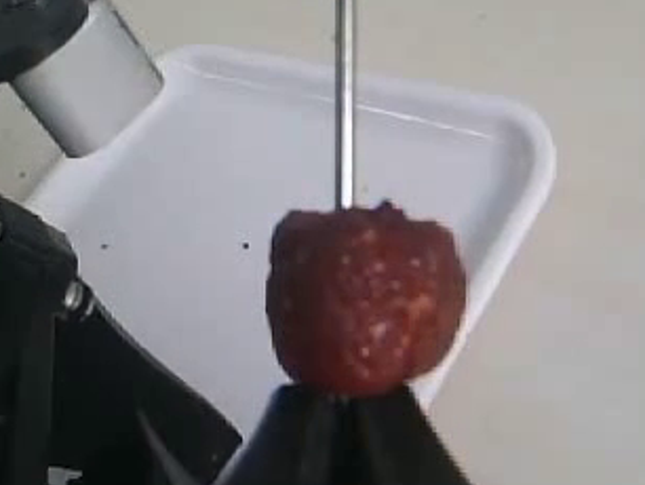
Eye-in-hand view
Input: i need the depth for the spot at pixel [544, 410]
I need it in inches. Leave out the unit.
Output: 10.5
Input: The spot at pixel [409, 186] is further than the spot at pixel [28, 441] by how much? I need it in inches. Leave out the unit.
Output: 5.3
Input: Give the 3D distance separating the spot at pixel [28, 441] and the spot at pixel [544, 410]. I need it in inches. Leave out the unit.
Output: 5.2
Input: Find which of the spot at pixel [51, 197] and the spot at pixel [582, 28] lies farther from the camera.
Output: spot at pixel [51, 197]
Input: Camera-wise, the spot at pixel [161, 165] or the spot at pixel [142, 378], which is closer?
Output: spot at pixel [142, 378]
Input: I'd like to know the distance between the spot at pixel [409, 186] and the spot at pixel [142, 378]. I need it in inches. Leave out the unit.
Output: 4.7
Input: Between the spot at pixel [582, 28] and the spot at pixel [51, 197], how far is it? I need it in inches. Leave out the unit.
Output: 8.1
